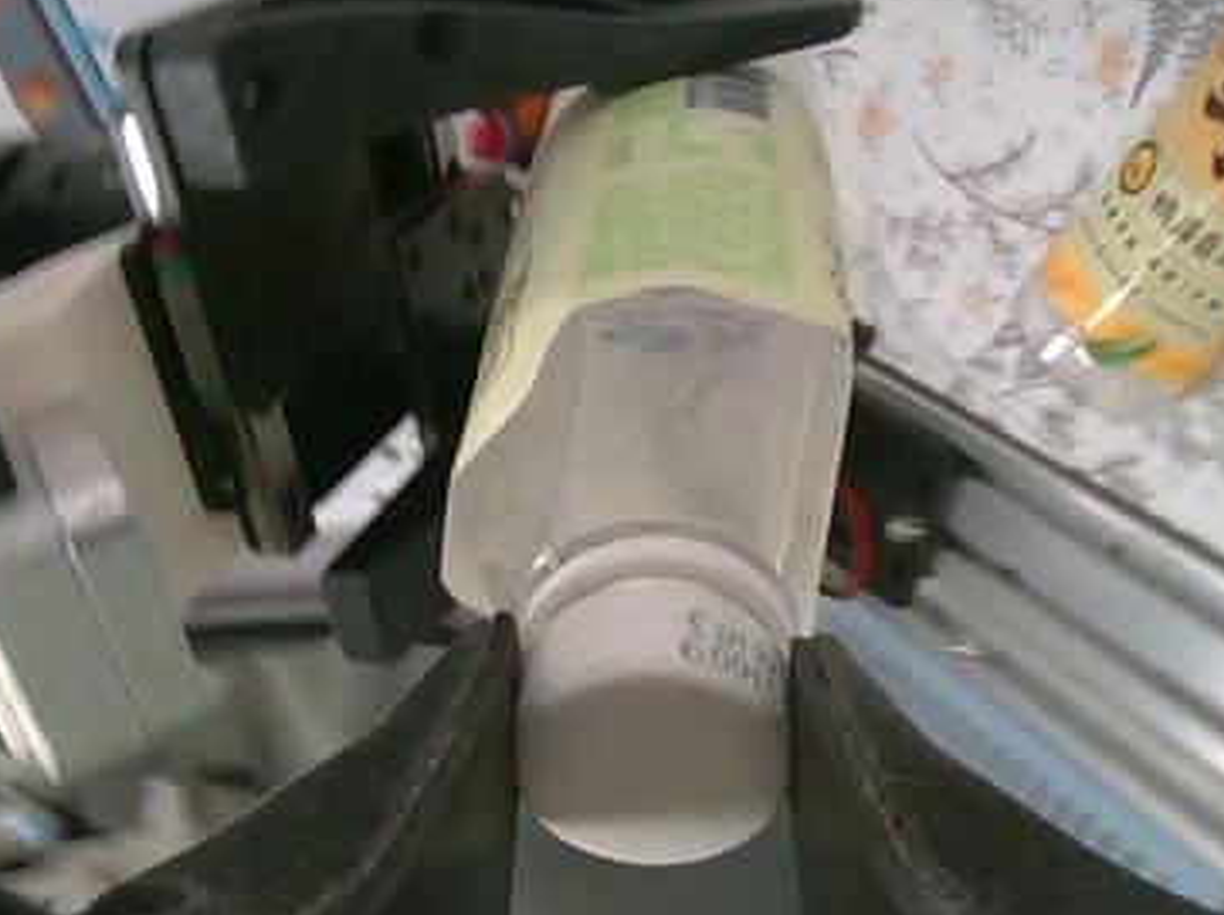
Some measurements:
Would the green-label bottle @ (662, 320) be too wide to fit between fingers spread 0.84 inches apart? Yes.
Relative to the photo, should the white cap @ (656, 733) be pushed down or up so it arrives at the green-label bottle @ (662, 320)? Up.
